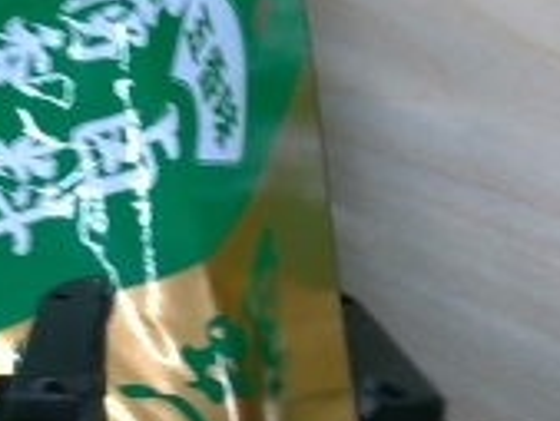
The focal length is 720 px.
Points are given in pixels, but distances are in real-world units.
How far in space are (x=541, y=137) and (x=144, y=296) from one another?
74 mm

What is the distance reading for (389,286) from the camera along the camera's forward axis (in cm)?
13.1

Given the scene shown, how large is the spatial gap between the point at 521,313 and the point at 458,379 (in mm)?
14

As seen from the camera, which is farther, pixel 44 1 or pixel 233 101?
pixel 44 1

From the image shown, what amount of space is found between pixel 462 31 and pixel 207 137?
0.169 feet

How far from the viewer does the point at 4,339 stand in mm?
134

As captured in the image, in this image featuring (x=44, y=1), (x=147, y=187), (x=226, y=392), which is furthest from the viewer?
(x=44, y=1)

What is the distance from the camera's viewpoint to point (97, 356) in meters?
0.081

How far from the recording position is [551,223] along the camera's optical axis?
0.130 metres

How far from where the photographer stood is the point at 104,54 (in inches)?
6.23

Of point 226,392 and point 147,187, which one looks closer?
point 226,392

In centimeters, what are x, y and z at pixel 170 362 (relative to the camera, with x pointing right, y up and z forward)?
(-1.9, -2.7, 12.4)

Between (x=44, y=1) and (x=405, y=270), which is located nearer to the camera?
(x=405, y=270)

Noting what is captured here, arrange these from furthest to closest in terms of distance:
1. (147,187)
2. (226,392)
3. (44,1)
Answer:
(44,1) → (147,187) → (226,392)

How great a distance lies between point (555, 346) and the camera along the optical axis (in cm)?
12.1

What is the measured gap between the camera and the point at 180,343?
12.6 centimetres

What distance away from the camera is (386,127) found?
14.5 cm

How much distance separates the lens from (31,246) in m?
0.141

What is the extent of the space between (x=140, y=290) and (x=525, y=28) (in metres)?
0.085

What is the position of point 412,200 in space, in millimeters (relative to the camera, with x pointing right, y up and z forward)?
(23, 1, 137)

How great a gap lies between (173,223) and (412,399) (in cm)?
7.1

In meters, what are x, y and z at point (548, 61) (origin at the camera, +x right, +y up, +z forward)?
(0.046, 0.026, 0.143)
